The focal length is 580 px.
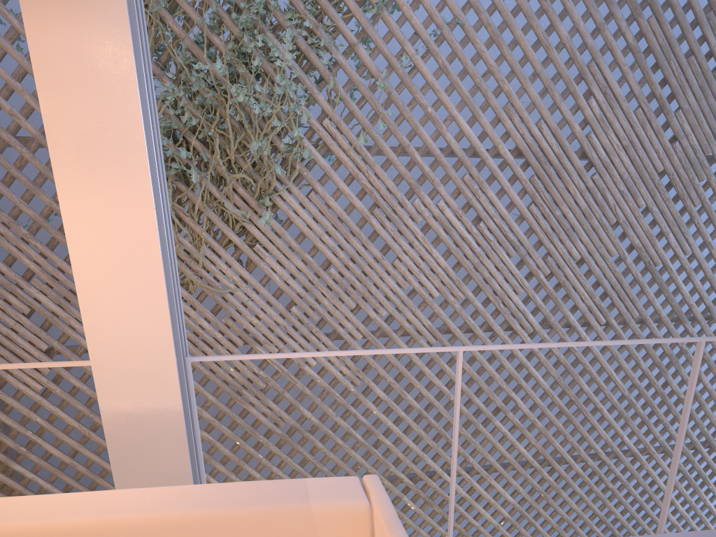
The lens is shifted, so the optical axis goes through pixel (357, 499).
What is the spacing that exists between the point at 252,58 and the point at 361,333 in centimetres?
115

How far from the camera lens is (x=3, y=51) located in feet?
6.75

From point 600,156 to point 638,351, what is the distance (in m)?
1.02

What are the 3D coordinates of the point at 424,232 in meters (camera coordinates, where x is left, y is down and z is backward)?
(-0.31, -1.24, -2.66)

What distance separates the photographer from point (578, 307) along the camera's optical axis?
2949 millimetres

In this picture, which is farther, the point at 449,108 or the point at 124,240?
the point at 449,108

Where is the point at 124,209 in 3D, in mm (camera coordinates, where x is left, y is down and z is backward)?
(385, -478, -947)

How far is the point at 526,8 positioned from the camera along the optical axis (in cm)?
237

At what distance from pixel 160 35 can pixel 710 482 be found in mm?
3675

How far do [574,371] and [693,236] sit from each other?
92 centimetres

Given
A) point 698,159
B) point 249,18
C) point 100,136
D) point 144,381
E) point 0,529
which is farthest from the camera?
point 698,159

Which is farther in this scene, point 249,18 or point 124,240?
point 249,18

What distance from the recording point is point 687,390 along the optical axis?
1351 mm

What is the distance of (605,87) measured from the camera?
256 cm

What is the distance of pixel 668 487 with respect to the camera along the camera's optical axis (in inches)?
56.8

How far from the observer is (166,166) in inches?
89.2

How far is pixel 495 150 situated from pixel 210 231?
1.33 meters

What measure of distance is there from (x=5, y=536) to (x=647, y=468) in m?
3.49

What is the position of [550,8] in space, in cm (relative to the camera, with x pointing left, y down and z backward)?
(-80, -204, -239)

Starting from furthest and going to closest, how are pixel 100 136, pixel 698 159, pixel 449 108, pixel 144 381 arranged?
pixel 698 159, pixel 449 108, pixel 144 381, pixel 100 136

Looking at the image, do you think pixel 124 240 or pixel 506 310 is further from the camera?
pixel 506 310

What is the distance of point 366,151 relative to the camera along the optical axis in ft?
7.94

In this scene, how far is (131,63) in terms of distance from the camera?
0.87 m
